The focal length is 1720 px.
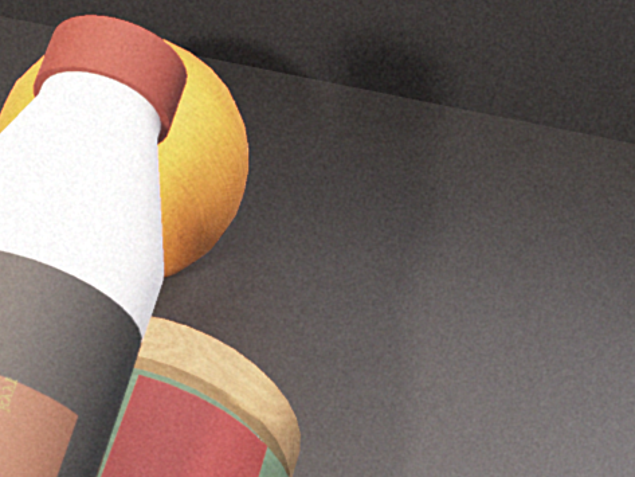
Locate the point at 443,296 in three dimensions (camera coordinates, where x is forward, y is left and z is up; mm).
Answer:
(515, -38, -17)

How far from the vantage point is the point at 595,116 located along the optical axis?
559 millimetres

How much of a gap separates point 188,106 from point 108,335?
0.516 ft

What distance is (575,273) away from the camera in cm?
52.5

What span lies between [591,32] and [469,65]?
1.65 inches

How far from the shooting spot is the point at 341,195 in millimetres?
540

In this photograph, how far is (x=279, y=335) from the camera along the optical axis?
501 mm

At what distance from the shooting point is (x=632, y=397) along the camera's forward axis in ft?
1.62

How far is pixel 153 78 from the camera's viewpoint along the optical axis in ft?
1.14

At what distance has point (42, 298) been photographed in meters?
0.31

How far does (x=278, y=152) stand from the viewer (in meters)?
0.55

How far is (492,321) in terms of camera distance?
510 millimetres

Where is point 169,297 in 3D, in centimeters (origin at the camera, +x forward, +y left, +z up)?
(50.7, 4.4, -1.7)

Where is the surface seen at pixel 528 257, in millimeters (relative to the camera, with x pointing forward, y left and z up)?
(528, -64, -6)
